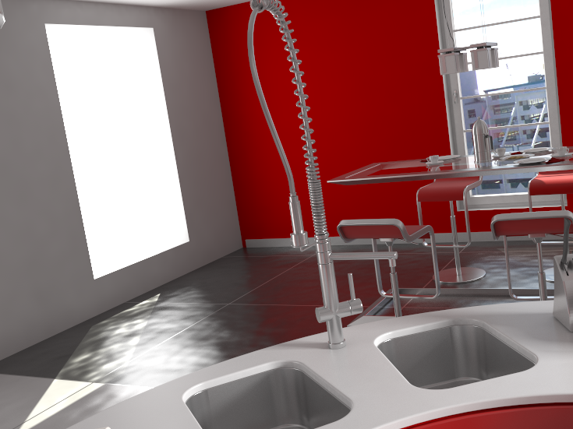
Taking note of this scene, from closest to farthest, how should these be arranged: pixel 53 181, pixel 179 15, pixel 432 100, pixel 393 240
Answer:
pixel 393 240
pixel 53 181
pixel 432 100
pixel 179 15

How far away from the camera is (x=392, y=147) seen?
6.68 m

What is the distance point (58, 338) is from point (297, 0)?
386 cm

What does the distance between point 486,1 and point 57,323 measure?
456 centimetres

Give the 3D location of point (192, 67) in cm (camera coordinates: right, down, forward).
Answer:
(-96, -152, 716)

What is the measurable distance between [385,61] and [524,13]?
1.32m

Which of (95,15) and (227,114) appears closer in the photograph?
(95,15)

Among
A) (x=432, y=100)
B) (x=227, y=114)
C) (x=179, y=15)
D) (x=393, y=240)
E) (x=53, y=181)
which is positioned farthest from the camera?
(x=227, y=114)

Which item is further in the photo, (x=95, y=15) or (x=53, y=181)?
(x=95, y=15)

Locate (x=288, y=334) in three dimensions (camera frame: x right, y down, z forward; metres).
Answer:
(0.02, 0.81, 4.68)

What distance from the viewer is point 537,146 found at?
6.12m

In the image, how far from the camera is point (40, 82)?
550 cm

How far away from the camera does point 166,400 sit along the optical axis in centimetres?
169

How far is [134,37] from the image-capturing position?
6792 mm

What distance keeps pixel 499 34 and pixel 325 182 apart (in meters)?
2.24

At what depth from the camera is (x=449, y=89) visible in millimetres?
6409

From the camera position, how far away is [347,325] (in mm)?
4645

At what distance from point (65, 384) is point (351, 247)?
11.0 ft

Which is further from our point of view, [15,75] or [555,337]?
[15,75]

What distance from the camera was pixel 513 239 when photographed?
627 centimetres

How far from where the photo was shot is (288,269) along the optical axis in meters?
6.50

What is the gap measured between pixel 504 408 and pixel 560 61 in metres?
5.02

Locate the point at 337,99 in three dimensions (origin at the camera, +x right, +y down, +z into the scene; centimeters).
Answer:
(51, -115, 685)
